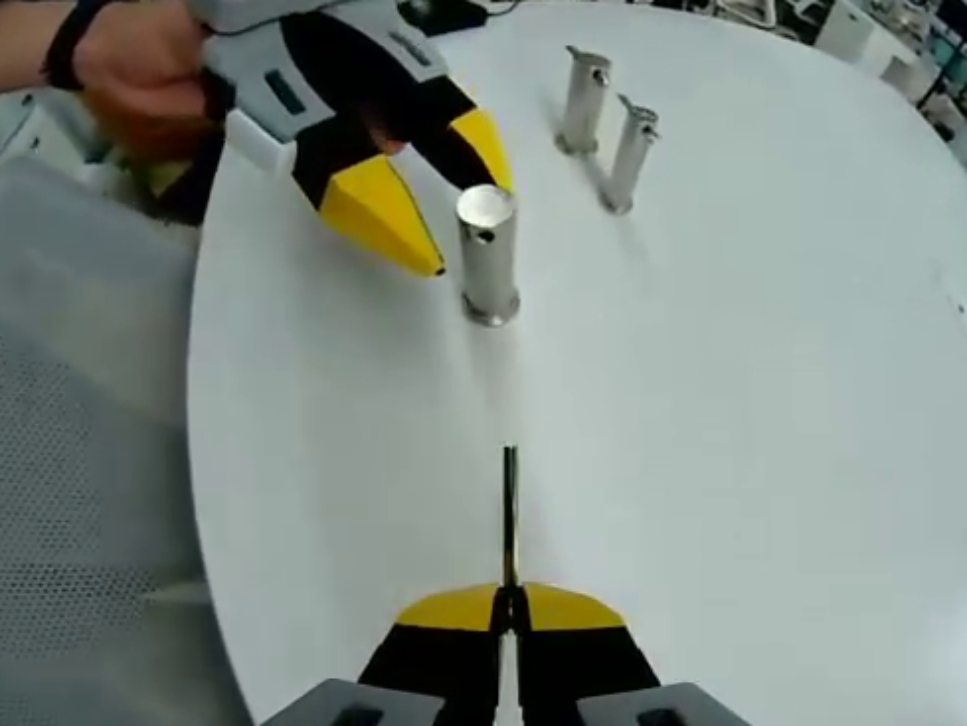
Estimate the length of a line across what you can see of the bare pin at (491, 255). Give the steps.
Physical span ~ 1.8 cm
Endpoints: (461, 257), (513, 255)
Apparent span = sqrt((513 - 461)**2 + (257 - 255)**2) = 52 px
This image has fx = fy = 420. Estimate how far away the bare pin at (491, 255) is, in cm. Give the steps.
Depth = focal length * physical span / apparent span = 420 * 1.8 / 52 = 14.5 cm
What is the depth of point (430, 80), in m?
0.126
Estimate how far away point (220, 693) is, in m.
0.142
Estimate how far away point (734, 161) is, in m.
0.223
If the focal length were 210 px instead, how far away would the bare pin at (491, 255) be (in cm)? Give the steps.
Depth = focal length * physical span / apparent span = 210 * 1.8 / 52 = 7.3 cm
